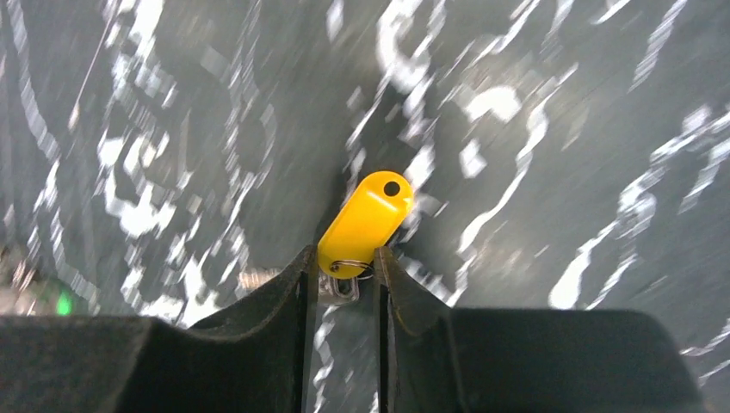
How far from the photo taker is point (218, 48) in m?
0.137

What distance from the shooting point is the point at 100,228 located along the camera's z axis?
0.548ft

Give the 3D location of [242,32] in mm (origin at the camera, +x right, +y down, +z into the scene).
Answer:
(-45, -64, 134)

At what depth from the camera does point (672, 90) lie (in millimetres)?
122

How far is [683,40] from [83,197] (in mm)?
236

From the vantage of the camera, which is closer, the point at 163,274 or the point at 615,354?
the point at 615,354

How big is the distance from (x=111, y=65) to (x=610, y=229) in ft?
0.660

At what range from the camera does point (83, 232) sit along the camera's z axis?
16.9 cm

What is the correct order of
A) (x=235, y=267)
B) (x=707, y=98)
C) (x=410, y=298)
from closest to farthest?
(x=410, y=298) → (x=707, y=98) → (x=235, y=267)

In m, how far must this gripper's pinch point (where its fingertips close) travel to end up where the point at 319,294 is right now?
0.023

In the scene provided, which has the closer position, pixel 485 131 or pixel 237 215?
pixel 485 131

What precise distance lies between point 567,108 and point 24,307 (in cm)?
26.3

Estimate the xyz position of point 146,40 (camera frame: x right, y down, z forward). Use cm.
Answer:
(-8.2, -6.4, 13.9)

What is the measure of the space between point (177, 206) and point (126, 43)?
0.214ft

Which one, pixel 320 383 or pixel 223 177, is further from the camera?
pixel 320 383

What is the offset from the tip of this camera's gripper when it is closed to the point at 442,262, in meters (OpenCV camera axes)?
(0.039, 0.004, 0.002)

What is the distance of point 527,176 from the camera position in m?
0.136

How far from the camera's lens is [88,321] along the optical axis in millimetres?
33

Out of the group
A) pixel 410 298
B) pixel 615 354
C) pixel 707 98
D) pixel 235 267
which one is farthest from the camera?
pixel 235 267

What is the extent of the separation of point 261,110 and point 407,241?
76mm

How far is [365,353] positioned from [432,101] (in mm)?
112

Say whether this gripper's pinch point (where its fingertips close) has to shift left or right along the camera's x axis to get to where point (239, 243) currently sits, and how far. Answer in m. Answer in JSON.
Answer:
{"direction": "left", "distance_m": 0.046}

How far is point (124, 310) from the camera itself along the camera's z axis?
179mm

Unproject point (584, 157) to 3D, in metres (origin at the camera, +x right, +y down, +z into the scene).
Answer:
(0.078, -0.019, 0.132)

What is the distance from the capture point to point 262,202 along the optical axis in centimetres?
15.3

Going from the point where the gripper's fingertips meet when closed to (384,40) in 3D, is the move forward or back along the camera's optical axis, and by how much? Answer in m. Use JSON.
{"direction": "back", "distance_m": 0.020}

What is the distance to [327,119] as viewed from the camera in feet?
0.457
